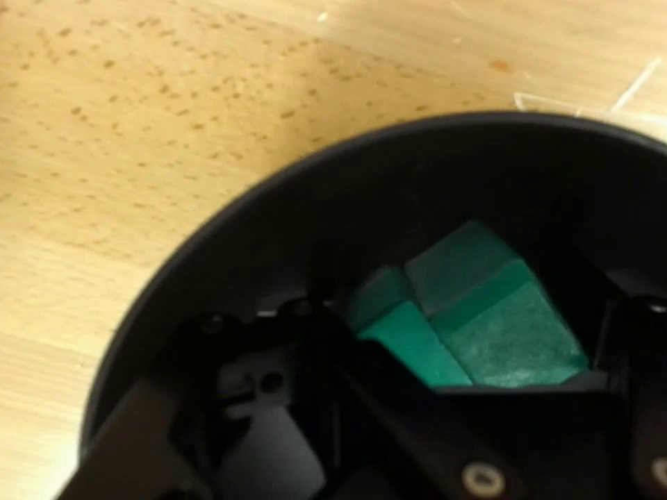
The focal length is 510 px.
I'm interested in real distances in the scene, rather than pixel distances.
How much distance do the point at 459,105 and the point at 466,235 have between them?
0.131 feet

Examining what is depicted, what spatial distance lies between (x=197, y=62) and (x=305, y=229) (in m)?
0.061

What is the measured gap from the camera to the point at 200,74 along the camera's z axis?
0.527 ft

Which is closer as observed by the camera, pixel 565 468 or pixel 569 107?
pixel 565 468

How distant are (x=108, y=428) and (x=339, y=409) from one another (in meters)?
0.040

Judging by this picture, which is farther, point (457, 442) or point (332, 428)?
point (332, 428)

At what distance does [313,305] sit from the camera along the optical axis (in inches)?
4.82

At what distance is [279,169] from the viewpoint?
0.547ft

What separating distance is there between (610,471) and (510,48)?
120 mm

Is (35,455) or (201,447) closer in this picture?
(201,447)

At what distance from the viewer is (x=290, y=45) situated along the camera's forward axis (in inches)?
6.10

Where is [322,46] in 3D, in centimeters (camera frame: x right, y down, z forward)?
(-0.3, -6.1, 15.4)

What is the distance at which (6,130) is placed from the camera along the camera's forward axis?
6.86 inches

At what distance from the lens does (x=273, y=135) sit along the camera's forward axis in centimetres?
16.4

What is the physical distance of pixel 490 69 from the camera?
0.493 feet

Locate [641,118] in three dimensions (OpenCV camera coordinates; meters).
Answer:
(0.092, -0.040, 0.148)

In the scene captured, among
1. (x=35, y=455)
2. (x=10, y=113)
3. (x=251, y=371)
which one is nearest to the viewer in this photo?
(x=251, y=371)

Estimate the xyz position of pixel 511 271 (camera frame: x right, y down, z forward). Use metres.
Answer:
(0.048, 0.006, 0.134)

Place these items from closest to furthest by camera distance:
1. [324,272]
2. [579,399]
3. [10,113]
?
[579,399]
[324,272]
[10,113]

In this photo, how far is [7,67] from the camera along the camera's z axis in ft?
0.549

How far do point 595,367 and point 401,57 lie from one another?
0.104 meters

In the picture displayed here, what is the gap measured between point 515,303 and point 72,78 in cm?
15.0

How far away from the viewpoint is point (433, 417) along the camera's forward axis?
7.6cm
